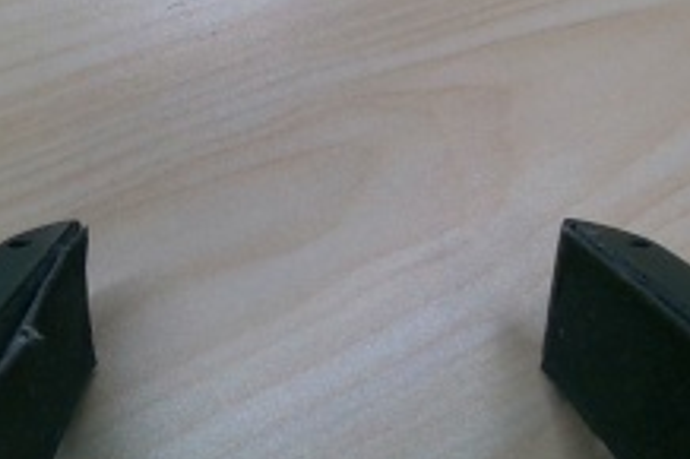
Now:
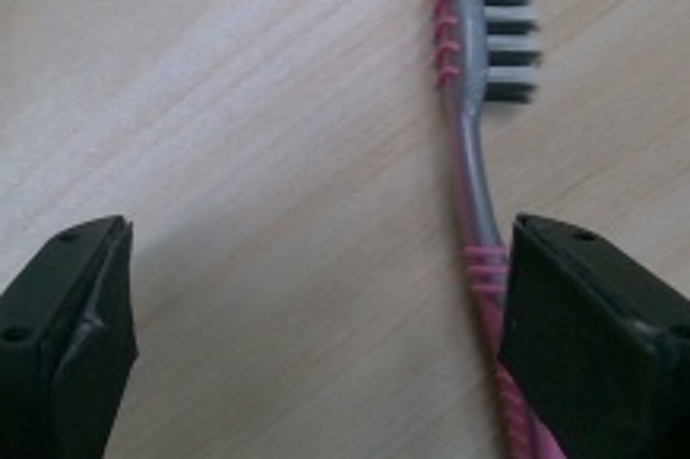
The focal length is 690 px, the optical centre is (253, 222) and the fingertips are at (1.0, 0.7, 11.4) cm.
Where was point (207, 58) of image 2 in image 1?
out of view
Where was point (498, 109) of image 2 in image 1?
out of view
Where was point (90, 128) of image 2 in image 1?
[593, 199]
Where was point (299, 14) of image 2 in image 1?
out of view
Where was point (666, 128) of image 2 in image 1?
out of view
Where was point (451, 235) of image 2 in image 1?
out of view
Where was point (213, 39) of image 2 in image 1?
out of view
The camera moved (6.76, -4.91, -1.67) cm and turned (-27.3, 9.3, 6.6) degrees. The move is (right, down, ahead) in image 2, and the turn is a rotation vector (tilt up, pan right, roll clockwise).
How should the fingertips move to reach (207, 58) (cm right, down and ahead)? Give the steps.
In image 1: out of view, so can't triangulate
Depth ≈ 13.3 cm
Right of the camera = (x - centre x) × depth / focal length = (207 - 253) × 13.3 / 690 = -0.9 cm
Down from the camera = (y - centre y) × depth / focal length = (58 - 222) × 13.3 / 690 = -3.2 cm
Offset = (right, down, depth) - fingertips = (-0.9, -3.2, 13.3) - (1.0, 0.7, 11.4) = (-1.9, -3.9, 1.9) cm
Would closing now pinch that exact spot? no
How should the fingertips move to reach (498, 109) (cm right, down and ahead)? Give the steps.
In image 1: out of view, so can't triangulate
Depth ≈ 14.0 cm
Right of the camera = (x - centre x) × depth / focal length = (498 - 253) × 14.0 / 690 = 5.0 cm
Down from the camera = (y - centre y) × depth / focal length = (109 - 222) × 14.0 / 690 = -2.3 cm
Offset = (right, down, depth) - fingertips = (5.0, -2.3, 14.0) - (1.0, 0.7, 11.4) = (4.0, -3.0, 2.6) cm
Would closing now pinch that exact spot? no
